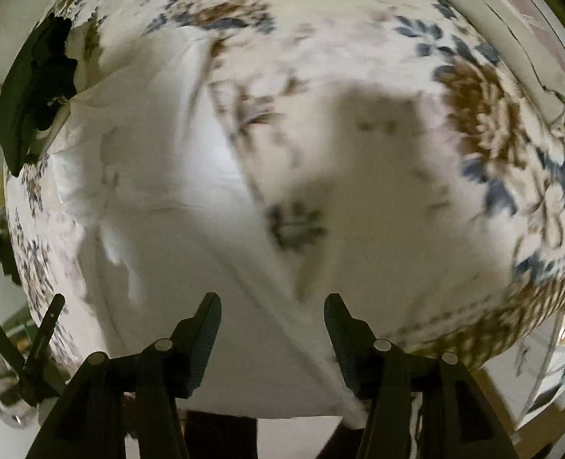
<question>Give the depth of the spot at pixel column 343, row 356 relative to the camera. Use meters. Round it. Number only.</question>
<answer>0.08</answer>
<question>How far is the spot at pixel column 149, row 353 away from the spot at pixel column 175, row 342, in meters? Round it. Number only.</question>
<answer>0.01</answer>
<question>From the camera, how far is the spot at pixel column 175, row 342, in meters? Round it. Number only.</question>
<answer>0.07</answer>
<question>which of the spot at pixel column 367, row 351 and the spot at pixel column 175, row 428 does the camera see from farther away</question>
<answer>spot at pixel column 367, row 351</answer>
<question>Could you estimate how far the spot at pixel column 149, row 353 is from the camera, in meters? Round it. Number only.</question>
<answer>0.06</answer>
